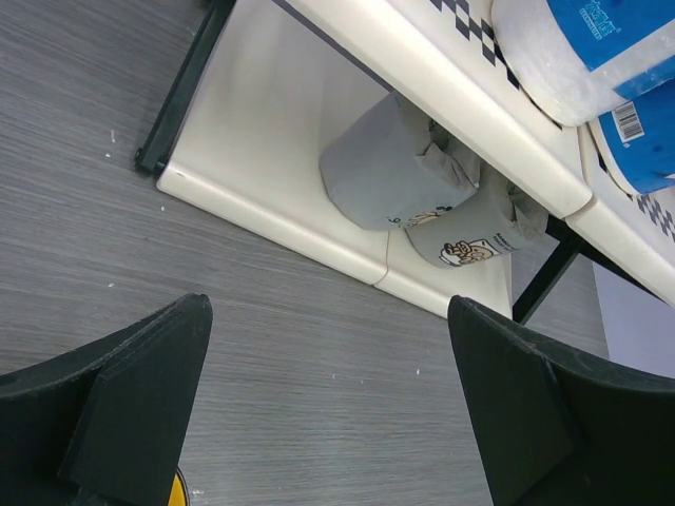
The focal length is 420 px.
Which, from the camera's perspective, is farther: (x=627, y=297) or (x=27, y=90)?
(x=627, y=297)

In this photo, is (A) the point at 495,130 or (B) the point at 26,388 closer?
(B) the point at 26,388

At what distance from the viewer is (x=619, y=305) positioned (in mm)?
787

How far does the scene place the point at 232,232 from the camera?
359 mm

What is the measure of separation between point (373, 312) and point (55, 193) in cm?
29.5

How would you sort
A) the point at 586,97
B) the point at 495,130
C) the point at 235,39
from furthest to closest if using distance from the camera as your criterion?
the point at 235,39, the point at 586,97, the point at 495,130

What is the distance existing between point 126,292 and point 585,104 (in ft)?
1.080

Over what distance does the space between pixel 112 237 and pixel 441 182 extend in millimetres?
256

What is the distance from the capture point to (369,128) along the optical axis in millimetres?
355

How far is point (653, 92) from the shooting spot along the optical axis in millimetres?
274

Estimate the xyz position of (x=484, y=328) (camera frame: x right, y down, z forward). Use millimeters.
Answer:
(42, 21, 118)

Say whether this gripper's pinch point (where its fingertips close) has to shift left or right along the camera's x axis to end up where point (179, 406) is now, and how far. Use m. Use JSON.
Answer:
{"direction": "left", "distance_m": 0.043}

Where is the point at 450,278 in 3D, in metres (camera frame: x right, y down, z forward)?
(0.131, 0.027, 0.483)

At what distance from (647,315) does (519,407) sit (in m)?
0.839

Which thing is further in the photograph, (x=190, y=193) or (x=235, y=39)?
(x=235, y=39)

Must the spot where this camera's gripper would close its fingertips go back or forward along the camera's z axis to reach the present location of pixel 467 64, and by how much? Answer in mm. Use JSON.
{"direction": "forward", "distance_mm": 69}

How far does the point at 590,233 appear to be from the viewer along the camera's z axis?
28.7 centimetres

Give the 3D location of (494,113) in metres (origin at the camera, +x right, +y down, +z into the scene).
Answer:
(0.082, -0.075, 0.218)

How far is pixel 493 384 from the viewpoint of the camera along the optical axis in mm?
111

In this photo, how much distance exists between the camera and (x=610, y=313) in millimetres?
794

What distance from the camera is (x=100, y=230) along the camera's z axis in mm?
296

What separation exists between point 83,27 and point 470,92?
313 millimetres

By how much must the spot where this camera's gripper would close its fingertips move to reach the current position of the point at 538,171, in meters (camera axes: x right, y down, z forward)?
(0.123, -0.068, 0.096)

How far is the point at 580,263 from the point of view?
30.84 inches

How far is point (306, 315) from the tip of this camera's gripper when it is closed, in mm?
237

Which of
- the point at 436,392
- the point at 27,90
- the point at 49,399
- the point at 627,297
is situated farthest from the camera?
the point at 627,297
